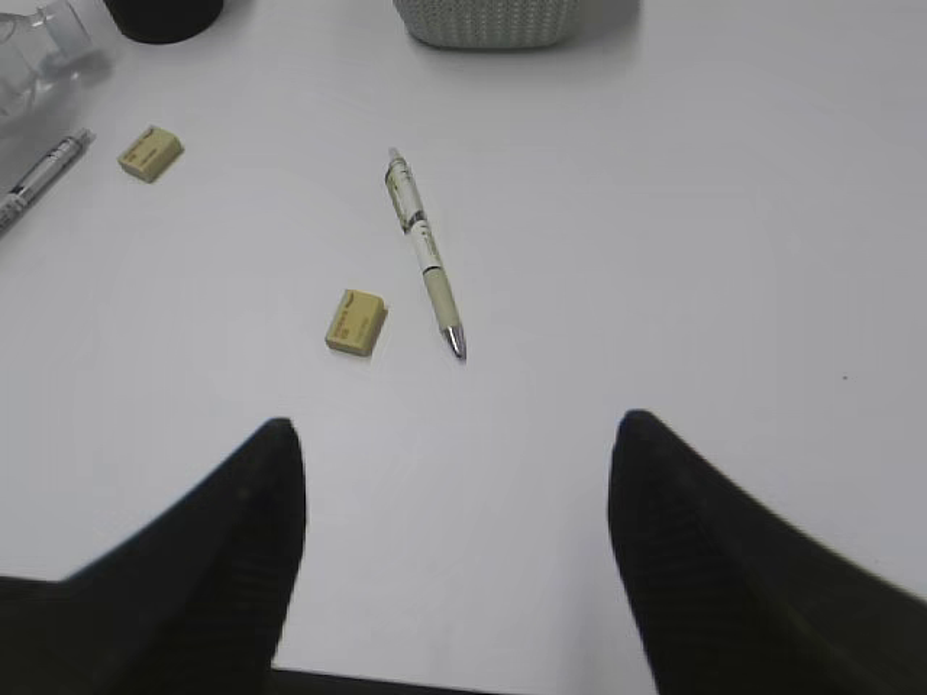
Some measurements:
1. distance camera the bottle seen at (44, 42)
49.5 centimetres
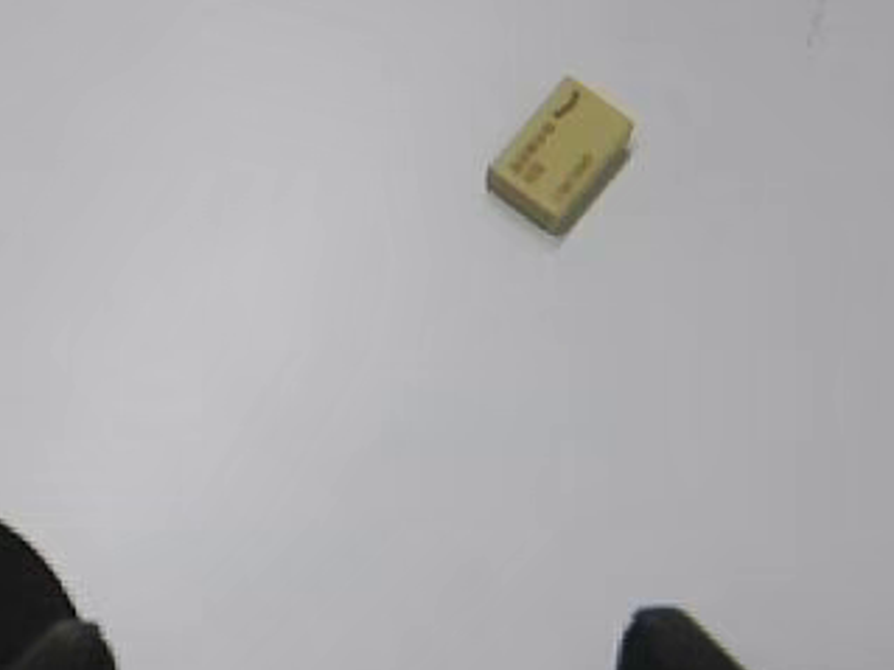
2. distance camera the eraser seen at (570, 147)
33.0 centimetres
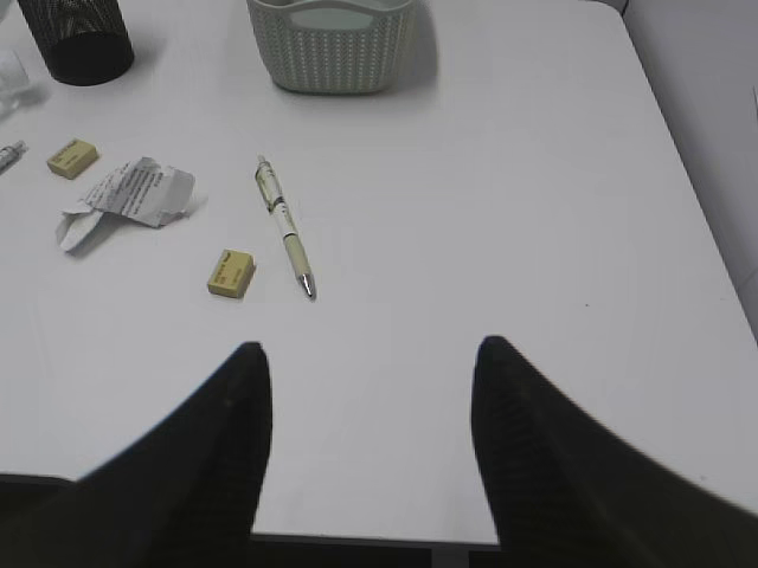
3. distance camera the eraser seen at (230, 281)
39.7 centimetres
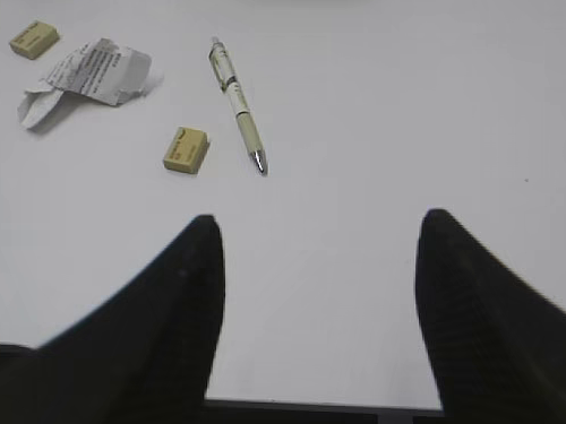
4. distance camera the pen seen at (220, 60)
46.1 centimetres
